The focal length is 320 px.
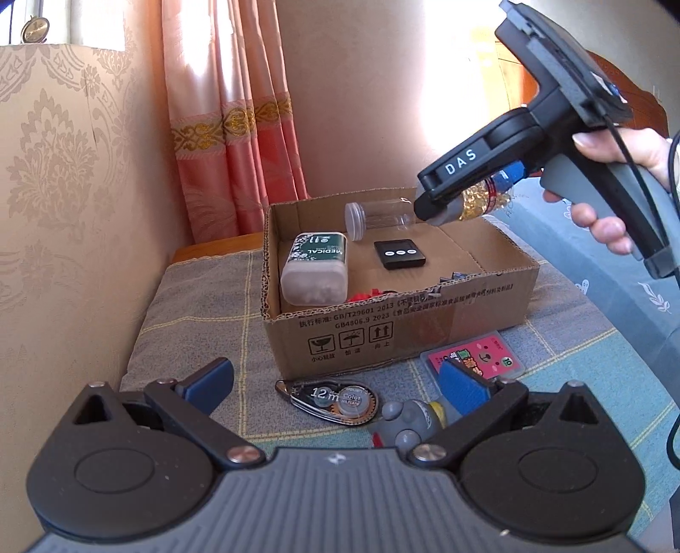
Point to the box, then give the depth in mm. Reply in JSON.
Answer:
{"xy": [399, 327], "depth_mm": 253}

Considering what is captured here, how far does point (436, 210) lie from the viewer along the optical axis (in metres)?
0.196

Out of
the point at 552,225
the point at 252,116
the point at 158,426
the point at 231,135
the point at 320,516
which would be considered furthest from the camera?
the point at 552,225

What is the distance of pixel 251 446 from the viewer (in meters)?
0.063

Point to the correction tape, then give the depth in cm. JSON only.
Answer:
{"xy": [329, 400], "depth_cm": 24.3}

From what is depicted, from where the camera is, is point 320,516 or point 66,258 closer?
point 320,516

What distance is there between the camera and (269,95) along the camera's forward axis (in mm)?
607

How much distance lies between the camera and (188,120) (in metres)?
0.447

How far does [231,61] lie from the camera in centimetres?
41.3

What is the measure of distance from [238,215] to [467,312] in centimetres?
47.1

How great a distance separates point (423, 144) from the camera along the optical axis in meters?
1.124

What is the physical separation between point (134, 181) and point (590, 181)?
51.3 cm

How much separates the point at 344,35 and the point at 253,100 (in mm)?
551

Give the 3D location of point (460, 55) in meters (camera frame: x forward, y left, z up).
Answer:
(0.891, -0.466, 0.866)

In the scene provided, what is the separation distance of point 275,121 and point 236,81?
0.699 ft

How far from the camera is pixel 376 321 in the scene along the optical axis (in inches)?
9.57

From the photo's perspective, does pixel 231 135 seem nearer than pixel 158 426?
No

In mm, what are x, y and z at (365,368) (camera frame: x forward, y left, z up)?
(273, -26, -73)

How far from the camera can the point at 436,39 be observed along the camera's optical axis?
88.7 cm
